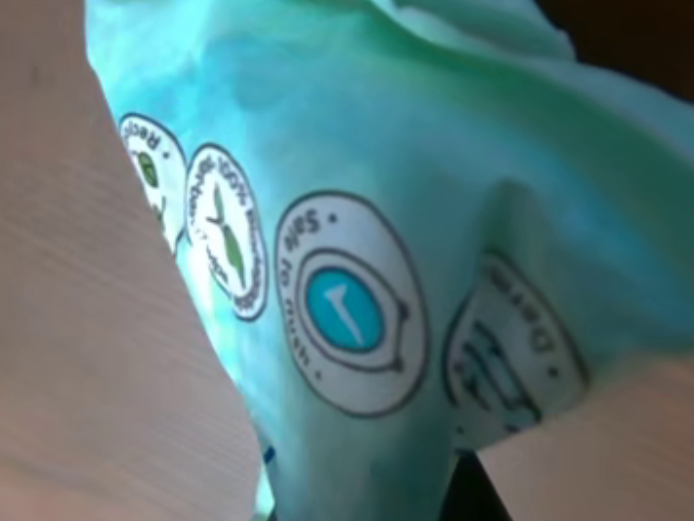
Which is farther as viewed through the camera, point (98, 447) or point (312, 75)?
point (98, 447)

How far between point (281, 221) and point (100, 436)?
0.485 ft

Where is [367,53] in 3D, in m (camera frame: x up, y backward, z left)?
(0.024, -0.072, -0.002)

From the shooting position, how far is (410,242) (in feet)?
0.210

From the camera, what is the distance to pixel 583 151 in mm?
72

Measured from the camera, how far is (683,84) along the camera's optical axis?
0.271 feet

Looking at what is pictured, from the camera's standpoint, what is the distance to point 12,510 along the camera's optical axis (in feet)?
0.802

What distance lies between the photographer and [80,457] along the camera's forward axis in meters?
0.202

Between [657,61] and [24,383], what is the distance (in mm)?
181

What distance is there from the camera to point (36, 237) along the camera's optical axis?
0.146m

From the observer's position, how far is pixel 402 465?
6.4 cm

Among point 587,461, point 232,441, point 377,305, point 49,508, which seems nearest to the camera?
point 377,305

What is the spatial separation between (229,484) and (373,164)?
14.2 centimetres

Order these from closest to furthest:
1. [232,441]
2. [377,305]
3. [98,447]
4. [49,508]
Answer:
1. [377,305]
2. [232,441]
3. [98,447]
4. [49,508]

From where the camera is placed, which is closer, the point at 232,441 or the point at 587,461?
the point at 587,461

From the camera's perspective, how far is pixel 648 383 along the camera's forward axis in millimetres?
113

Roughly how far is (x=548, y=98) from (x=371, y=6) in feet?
0.077

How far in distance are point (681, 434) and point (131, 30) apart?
0.118 m

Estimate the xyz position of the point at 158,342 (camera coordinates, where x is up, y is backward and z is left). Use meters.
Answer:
(-0.020, -0.153, 0.045)

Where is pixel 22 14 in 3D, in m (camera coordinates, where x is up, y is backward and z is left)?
(0.043, -0.112, 0.057)

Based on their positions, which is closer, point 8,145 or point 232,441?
point 8,145

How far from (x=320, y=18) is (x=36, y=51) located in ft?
0.219

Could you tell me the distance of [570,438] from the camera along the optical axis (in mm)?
127
